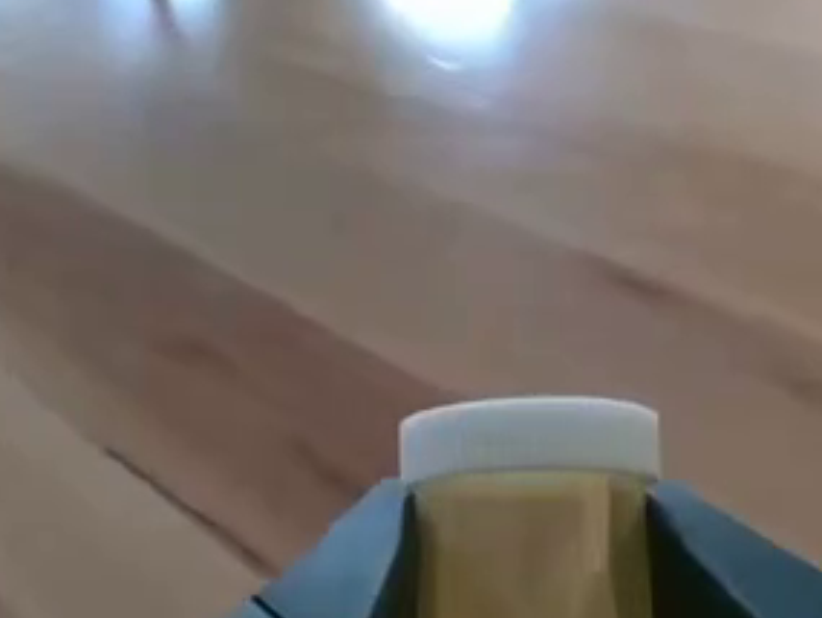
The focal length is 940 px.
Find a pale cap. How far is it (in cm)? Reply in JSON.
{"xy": [529, 440], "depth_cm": 9.2}
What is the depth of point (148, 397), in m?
0.172
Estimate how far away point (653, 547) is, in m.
0.092
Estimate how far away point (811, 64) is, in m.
0.223
